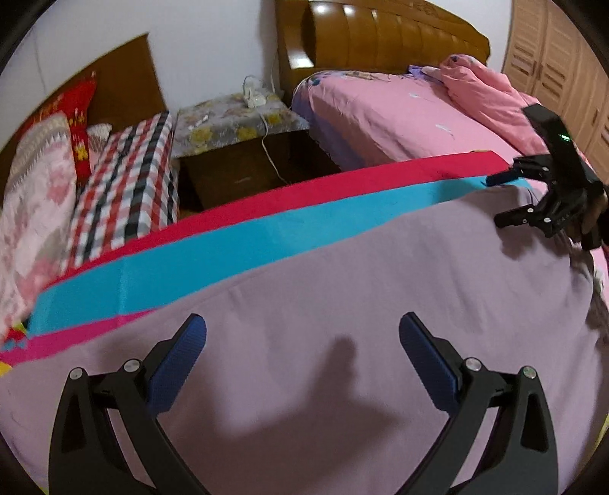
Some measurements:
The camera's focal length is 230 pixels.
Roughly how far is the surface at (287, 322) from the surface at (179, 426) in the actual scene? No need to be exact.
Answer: Approximately 107 mm.
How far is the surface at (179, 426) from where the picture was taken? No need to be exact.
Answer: It's 106 mm away.
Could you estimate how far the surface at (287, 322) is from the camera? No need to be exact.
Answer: Roughly 149 mm.
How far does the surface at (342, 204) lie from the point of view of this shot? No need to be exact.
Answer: Its depth is about 215 mm.
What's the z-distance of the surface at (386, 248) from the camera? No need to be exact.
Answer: Somewhere near 184 mm.
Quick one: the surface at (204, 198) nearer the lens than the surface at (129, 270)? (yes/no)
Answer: no
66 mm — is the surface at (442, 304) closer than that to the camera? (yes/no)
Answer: no
